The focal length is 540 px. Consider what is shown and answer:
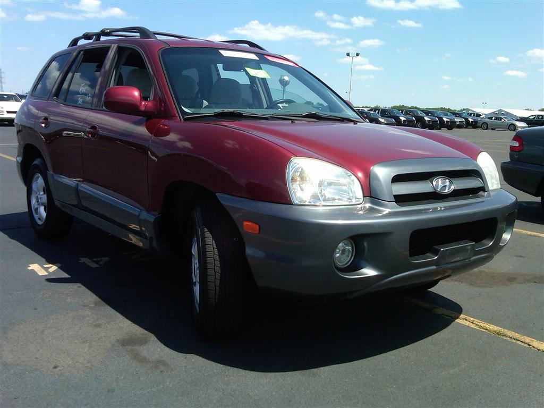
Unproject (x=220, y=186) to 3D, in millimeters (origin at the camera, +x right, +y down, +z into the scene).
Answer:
(-277, -92, 2871)

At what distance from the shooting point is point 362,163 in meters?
2.80

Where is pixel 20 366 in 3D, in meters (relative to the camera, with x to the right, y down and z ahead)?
(-1.34, 0.86, 2.85)

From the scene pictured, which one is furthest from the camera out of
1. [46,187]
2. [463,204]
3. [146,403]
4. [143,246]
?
[46,187]

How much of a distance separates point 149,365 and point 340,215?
1.31 metres

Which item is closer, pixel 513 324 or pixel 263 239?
pixel 263 239

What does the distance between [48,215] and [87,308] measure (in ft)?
5.87

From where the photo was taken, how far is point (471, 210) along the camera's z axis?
297 cm

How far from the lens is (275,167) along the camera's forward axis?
268cm

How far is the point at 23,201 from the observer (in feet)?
24.6

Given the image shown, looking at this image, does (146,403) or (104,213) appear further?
(104,213)

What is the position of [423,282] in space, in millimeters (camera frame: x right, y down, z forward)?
(829, 433, 2941)

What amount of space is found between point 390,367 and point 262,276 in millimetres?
872

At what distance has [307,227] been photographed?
253 cm

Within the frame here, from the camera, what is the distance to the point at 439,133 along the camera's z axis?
12.6ft

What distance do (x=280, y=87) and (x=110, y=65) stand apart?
135cm

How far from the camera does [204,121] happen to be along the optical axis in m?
3.31

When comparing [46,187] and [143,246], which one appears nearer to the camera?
[143,246]

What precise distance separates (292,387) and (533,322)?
6.07 feet

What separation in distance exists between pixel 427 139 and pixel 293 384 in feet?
5.79

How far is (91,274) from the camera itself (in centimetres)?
435

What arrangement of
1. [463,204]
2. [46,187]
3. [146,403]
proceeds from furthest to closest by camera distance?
[46,187]
[463,204]
[146,403]

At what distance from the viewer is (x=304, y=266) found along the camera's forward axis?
2.57 m
